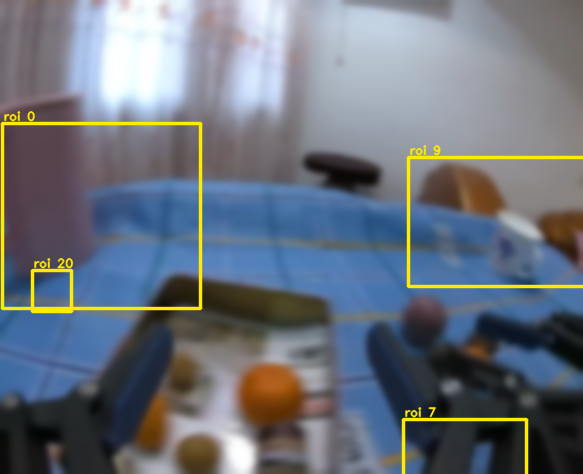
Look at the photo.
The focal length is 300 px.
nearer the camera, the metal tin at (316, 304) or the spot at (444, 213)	metal tin at (316, 304)
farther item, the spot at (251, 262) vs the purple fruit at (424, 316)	spot at (251, 262)
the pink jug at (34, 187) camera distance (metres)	0.238
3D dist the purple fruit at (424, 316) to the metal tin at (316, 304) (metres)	0.108
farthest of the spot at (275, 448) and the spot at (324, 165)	spot at (324, 165)
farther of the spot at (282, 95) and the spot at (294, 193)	spot at (282, 95)
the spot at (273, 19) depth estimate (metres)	1.688
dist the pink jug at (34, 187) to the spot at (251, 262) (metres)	0.287
